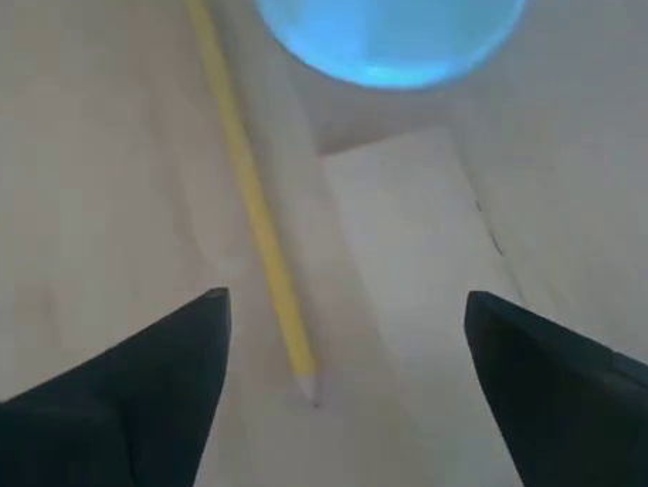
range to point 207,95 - 6.5 inches
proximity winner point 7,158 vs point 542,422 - point 542,422
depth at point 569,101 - 6.6 inches
